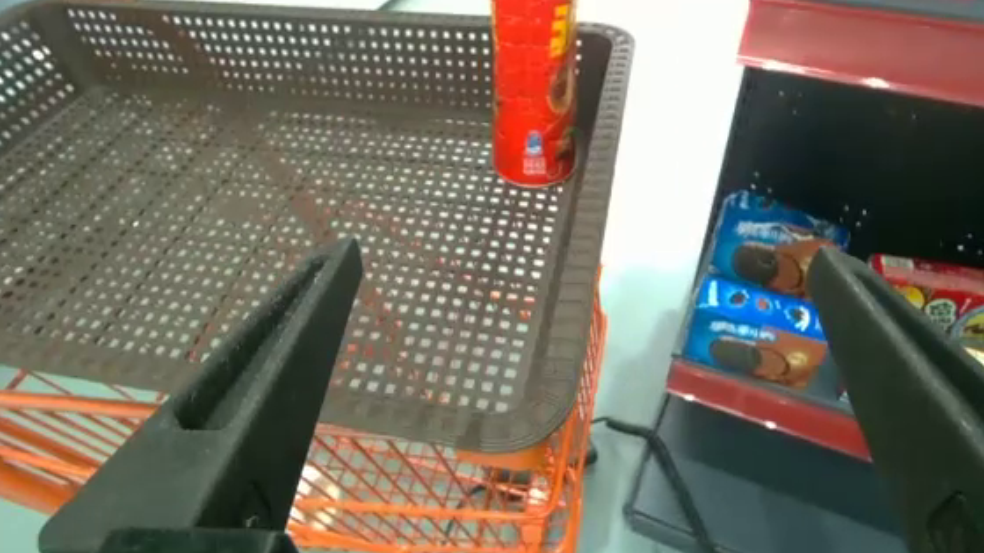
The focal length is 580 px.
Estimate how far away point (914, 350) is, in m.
0.10
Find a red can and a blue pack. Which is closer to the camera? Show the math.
Red can: at (535, 69), depth ≈ 35.6 cm
Blue pack: at (754, 337), depth ≈ 59.4 cm
Compare the depths: 35.6 < 59.4
Closer: red can
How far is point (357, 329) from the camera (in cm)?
35.3
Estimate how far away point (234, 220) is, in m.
0.42
